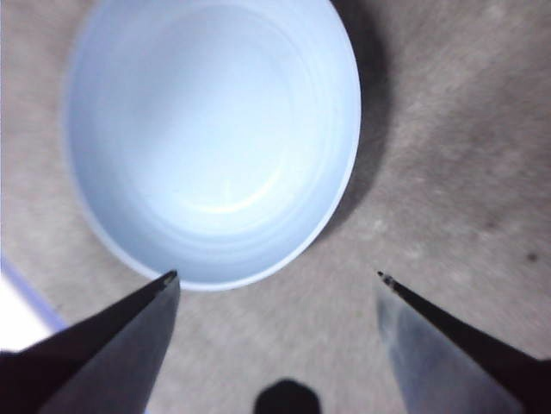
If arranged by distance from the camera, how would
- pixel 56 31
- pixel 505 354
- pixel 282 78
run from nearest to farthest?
pixel 505 354 < pixel 282 78 < pixel 56 31

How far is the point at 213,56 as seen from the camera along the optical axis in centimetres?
24.2

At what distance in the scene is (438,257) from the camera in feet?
0.689

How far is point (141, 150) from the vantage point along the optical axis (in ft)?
0.875

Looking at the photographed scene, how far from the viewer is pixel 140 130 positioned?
0.870 ft

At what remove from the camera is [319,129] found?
8.70 inches

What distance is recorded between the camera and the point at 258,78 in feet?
0.766

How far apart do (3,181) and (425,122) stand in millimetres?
328

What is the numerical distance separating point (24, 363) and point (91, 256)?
0.260 meters

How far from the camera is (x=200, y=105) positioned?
9.78 inches

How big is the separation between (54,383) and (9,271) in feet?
1.085

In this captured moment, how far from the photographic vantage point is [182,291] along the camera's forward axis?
0.272 metres

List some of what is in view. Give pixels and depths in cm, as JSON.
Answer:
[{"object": "blue plate", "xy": [215, 139], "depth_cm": 24.7}]

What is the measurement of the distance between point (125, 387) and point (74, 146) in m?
0.217

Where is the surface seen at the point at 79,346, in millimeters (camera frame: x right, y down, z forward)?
(-42, 29, 81)

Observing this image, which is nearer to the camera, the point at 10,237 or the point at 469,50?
the point at 469,50

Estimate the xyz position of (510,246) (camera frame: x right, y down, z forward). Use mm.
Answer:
(116, 20, 197)

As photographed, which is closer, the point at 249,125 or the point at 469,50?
the point at 469,50
